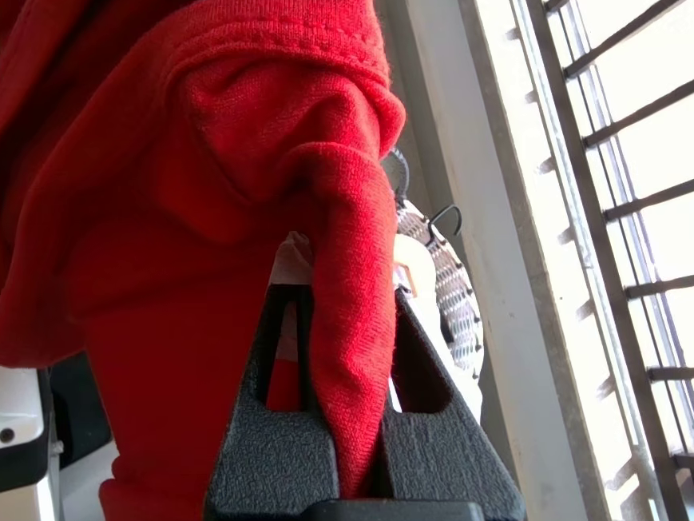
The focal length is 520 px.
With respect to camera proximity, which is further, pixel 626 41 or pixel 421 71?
pixel 421 71

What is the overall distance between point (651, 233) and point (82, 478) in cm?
89.8

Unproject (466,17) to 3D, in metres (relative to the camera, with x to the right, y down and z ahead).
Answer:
(0.222, -0.457, 1.014)

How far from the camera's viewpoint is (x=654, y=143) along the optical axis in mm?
859

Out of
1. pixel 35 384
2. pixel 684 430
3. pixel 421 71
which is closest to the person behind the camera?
pixel 35 384

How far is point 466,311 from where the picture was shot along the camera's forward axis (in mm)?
761

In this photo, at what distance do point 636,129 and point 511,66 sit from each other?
0.24 m

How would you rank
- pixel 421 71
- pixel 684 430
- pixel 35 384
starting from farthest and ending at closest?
pixel 421 71 > pixel 684 430 > pixel 35 384

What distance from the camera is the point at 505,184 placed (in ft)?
3.18

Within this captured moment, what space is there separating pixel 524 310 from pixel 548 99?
0.38 m

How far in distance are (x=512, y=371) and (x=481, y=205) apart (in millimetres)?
318

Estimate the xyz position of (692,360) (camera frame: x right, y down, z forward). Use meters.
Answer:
(0.525, 0.155, 0.855)

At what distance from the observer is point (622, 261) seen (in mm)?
889

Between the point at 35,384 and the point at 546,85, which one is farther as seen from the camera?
the point at 546,85

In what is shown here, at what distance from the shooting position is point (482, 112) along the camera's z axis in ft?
3.29

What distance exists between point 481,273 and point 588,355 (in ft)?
0.84

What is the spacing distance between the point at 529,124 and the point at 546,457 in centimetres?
58.9

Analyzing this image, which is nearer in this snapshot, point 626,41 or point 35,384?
point 35,384

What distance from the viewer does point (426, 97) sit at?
1163mm

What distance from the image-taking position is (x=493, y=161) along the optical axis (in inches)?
39.17

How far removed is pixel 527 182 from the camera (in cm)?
93.0

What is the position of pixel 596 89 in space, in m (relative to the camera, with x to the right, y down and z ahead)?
(0.422, -0.291, 0.944)

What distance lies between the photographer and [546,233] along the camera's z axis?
916 millimetres
